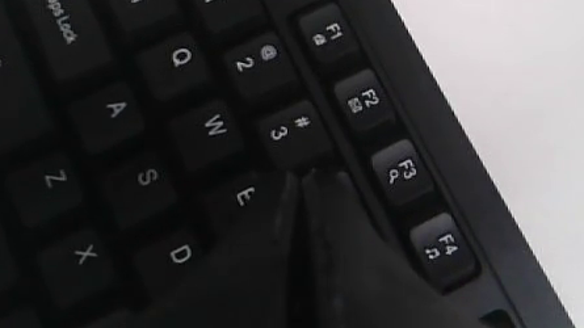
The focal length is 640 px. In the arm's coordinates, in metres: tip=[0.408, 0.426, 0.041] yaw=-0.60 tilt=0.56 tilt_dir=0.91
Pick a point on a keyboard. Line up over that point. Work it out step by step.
Keyboard: pixel (108, 125)
Going straight down, the gripper lands at: (284, 238)
Offset right in the image ≈ -0.043 m
Offset up in the image ≈ 0.026 m
Image right, in the arm's axes = (cos(yaw), sin(yaw)) = (cos(-0.60), sin(-0.60)) = (0.825, -0.565)
Image up, in the arm's axes = (-sin(yaw), cos(yaw)) = (0.565, 0.825)
Move = offset right * image right + offset up * image up = -0.043 * (0.825, -0.565) + 0.026 * (0.565, 0.825) = (-0.021, 0.046) m
Goal = tip + move = (0.408, 0.426) + (-0.021, 0.046) = (0.387, 0.472) m
Length of the move = sqrt((-0.021)^2 + 0.046^2) = 0.051 m
Lined up already (within 0.02 m)? 0.051 >= 0.02, so no
